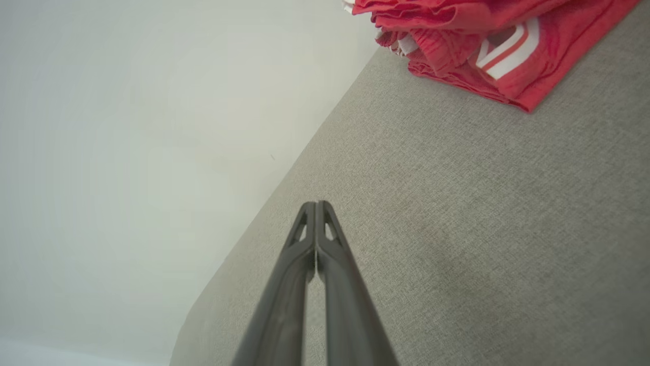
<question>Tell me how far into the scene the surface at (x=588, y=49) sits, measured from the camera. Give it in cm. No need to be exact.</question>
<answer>15 cm</answer>
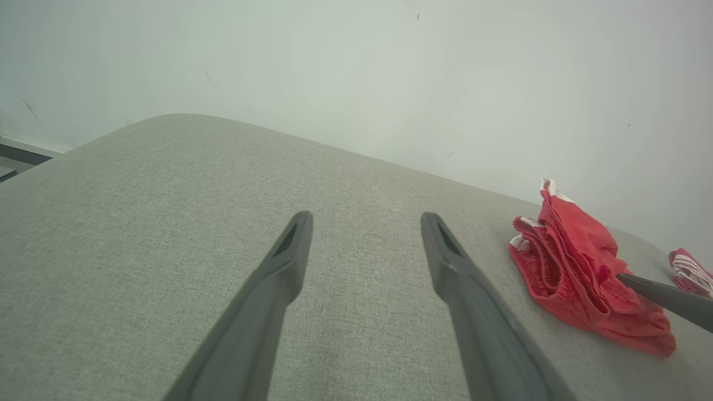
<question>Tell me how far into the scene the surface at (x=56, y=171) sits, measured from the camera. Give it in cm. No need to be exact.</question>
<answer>26 cm</answer>
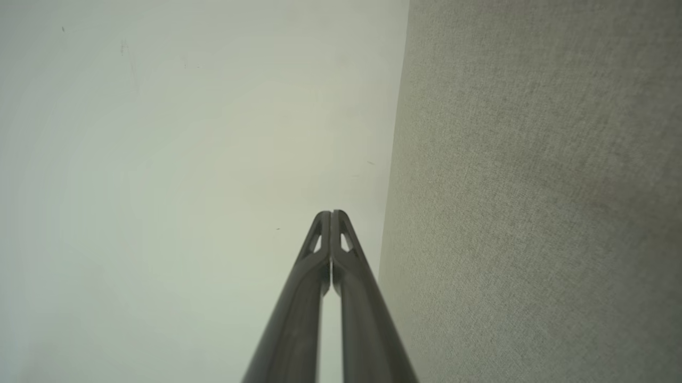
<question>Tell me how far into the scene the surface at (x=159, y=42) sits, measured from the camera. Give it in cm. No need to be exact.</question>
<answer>34 cm</answer>
